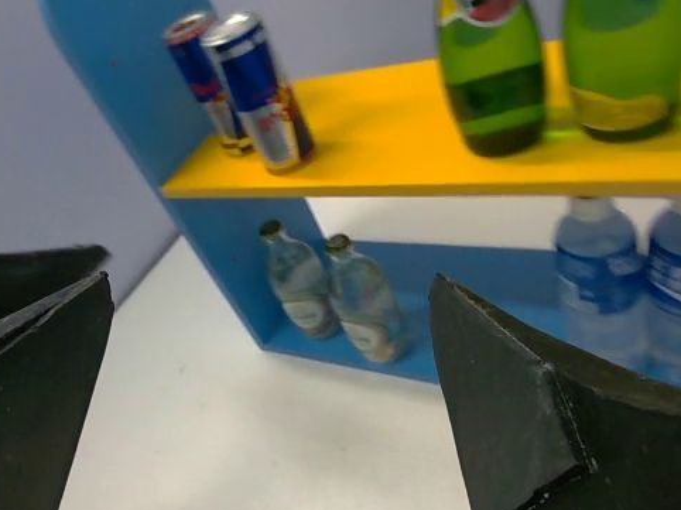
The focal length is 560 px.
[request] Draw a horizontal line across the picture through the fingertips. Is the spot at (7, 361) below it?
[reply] yes
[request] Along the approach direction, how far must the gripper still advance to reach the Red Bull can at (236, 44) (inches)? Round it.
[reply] 12
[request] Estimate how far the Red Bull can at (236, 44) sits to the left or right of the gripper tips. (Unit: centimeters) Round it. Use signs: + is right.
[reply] -4
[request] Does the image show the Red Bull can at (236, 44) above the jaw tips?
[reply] yes
